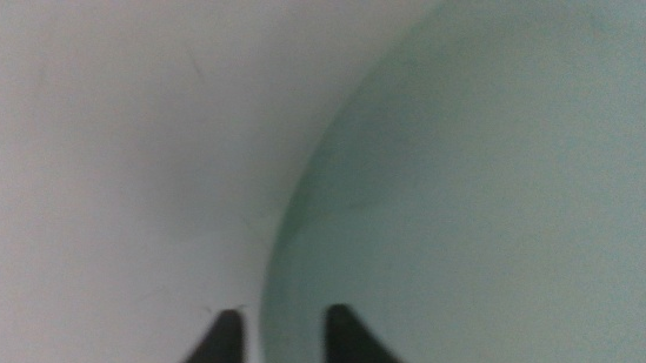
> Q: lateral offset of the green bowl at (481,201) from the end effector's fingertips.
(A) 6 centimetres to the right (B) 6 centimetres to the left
A
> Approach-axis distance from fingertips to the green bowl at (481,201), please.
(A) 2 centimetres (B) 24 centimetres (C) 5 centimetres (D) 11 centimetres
C
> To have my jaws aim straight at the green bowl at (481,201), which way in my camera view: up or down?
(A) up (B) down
A
